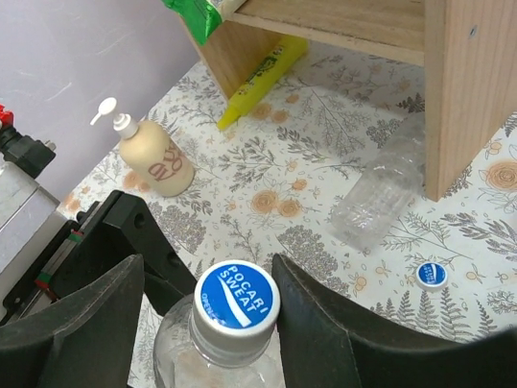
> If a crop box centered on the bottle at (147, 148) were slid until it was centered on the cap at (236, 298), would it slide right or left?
right
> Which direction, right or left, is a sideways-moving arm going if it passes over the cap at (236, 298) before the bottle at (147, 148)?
left
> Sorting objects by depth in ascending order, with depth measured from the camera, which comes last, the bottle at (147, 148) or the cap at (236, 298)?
the bottle
